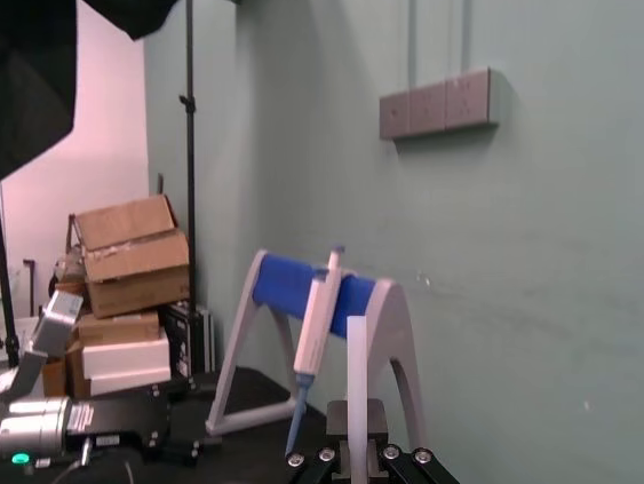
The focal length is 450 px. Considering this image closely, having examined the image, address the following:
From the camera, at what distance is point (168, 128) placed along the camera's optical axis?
2.27 m

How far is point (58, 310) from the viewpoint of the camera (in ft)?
1.25

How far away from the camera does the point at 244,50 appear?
149.8cm

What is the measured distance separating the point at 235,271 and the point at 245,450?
105.8cm

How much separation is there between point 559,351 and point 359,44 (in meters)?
0.76

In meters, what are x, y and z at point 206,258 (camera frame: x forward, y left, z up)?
(1.866, 0.477, -0.067)

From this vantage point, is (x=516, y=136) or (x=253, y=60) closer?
(x=516, y=136)

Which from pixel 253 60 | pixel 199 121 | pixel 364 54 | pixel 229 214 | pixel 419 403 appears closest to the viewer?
pixel 419 403

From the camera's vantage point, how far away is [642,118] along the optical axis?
22.96 inches

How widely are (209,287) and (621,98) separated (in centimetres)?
156.4

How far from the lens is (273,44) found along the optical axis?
1342 mm

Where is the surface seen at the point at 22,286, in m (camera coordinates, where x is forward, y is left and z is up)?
(2.292, 1.529, -0.228)

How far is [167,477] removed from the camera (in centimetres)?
56.1

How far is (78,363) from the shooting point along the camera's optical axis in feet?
5.47

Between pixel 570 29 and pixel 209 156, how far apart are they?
138.9cm

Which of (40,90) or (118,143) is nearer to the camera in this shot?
(40,90)

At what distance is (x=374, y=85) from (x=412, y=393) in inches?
28.42

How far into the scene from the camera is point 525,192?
719 mm

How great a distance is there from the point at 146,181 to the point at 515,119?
2.30 m

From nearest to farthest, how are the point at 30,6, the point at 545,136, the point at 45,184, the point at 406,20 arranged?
1. the point at 545,136
2. the point at 406,20
3. the point at 30,6
4. the point at 45,184

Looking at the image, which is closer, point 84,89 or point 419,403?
point 419,403

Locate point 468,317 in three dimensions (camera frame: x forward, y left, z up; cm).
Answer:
(82.0, -26.9, -13.9)

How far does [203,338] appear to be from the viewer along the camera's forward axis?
1.70 m
